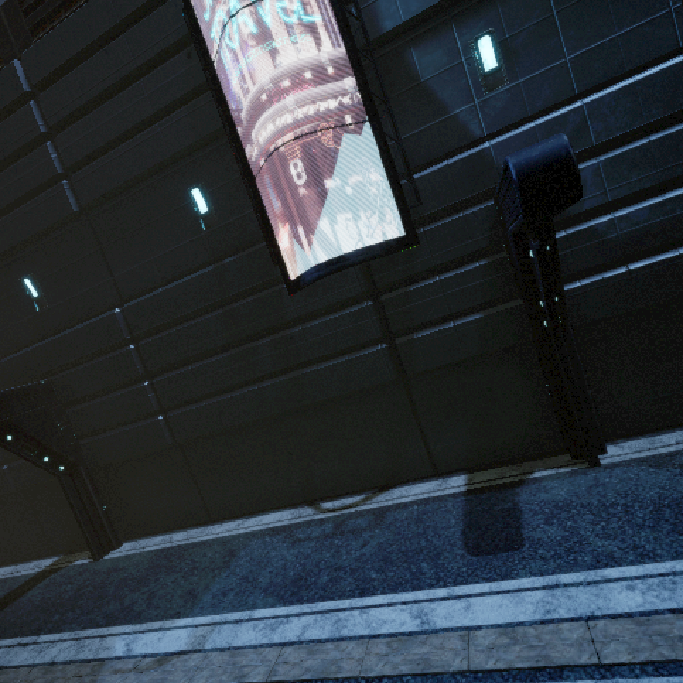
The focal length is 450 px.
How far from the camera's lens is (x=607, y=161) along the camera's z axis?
7761mm

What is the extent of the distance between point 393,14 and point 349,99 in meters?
1.47

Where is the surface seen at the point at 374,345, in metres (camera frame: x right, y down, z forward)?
(0.67, 0.12, 9.44)

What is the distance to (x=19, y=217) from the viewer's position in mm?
11308

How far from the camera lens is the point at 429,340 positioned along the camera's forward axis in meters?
8.98

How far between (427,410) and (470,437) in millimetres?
1012

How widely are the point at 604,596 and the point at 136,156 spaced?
11.4m

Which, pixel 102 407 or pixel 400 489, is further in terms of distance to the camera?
pixel 102 407

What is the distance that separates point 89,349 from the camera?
11.4 meters

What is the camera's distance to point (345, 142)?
9.09 meters

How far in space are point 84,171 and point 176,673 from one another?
10.3 meters

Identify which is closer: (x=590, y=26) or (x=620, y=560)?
(x=620, y=560)

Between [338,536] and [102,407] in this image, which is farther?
[102,407]

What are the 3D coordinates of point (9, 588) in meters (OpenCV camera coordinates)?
(-9.02, 6.74, 11.68)

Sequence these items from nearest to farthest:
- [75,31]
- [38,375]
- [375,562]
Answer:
1. [375,562]
2. [75,31]
3. [38,375]

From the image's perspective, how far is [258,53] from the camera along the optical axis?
9146 millimetres

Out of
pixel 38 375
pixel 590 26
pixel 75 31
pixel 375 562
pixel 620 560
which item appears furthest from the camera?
pixel 38 375

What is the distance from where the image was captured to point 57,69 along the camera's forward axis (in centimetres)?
1040

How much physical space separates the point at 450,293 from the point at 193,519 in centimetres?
867

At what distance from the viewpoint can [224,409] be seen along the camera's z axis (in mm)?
10528

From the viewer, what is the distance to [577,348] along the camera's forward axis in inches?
318

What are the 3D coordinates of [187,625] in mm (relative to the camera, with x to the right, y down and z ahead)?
(-2537, 4694, 7091)

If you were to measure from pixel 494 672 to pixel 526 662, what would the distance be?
0.34m
